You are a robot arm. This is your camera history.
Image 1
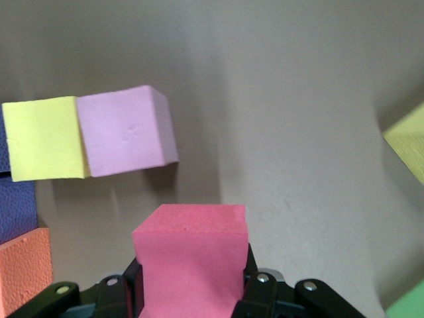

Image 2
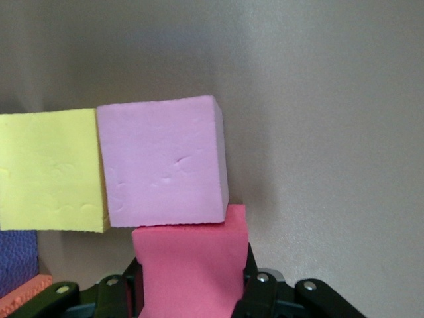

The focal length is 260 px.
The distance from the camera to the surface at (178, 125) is 0.124 m.
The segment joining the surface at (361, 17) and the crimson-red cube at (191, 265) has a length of 0.188 m.
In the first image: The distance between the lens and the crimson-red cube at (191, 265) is 0.122 m.
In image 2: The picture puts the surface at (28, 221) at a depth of 0.135 m.
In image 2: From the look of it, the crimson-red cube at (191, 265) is 0.127 m from the camera.
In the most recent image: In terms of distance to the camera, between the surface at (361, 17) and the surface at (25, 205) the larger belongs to the surface at (361, 17).
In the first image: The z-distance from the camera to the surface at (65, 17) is 0.251 m.
